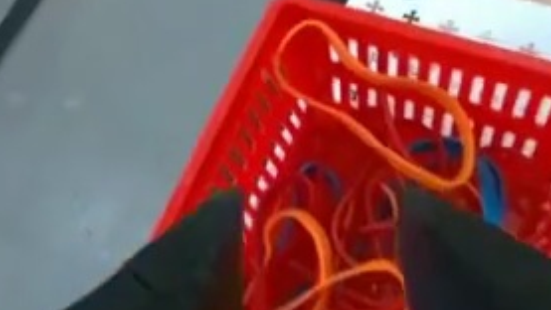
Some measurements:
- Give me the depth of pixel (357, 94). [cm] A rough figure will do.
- I'd estimate 22 centimeters.
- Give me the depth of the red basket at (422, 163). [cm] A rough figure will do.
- I'd estimate 23 centimeters.
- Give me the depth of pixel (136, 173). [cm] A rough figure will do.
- I'd estimate 140 centimeters.
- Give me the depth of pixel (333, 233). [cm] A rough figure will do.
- I'd estimate 23 centimeters.
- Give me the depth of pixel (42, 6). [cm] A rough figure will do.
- I'd estimate 163 centimeters.
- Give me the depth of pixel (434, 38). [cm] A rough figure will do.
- I'd estimate 19 centimeters.
